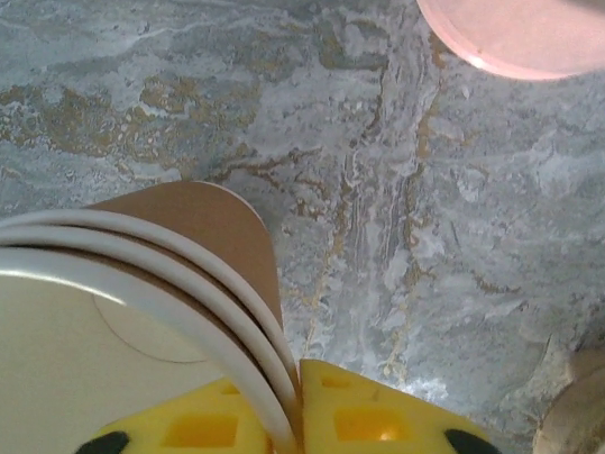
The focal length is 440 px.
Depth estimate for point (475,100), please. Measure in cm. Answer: about 16.0 cm
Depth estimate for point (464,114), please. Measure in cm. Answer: about 16.2 cm
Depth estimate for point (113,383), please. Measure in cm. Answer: about 13.2 cm
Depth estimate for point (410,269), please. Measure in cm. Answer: about 18.0 cm
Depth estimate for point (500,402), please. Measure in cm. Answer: about 18.9 cm
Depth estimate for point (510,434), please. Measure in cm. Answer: about 19.3 cm
